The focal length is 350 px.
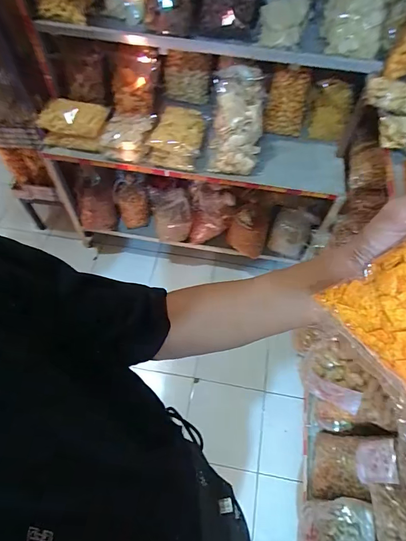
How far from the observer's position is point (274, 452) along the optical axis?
1.33 metres

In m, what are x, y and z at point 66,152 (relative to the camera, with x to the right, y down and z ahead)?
(-0.489, -0.423, 1.252)

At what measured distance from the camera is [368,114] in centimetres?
120.1

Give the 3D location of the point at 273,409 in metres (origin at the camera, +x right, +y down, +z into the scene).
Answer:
(0.282, 0.557, 1.396)

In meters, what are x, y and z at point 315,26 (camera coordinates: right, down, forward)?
(0.348, -0.751, 1.076)

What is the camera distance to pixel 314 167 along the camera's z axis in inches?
49.02

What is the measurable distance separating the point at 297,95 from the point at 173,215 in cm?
62.5

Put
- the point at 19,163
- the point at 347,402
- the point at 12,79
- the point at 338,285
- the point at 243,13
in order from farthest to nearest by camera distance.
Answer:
the point at 19,163 > the point at 12,79 > the point at 243,13 > the point at 347,402 > the point at 338,285

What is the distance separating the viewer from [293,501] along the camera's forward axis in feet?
4.06

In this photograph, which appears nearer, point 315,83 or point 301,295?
point 301,295

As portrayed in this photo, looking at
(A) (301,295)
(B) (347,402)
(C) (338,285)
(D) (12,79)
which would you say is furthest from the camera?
(D) (12,79)

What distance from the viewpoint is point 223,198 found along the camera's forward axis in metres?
1.44

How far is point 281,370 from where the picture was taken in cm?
142.6

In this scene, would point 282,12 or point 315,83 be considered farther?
point 315,83

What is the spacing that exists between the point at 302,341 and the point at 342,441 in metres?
0.33

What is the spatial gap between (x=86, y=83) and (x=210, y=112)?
45.3 cm

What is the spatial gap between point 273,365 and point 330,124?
949 millimetres

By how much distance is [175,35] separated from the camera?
1.00 meters

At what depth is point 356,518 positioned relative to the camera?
79.1 cm

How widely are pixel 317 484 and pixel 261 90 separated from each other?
1.25 meters

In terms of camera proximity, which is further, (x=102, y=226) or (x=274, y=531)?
(x=102, y=226)

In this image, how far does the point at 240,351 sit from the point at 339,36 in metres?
1.15

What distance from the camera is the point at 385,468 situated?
2.897 feet
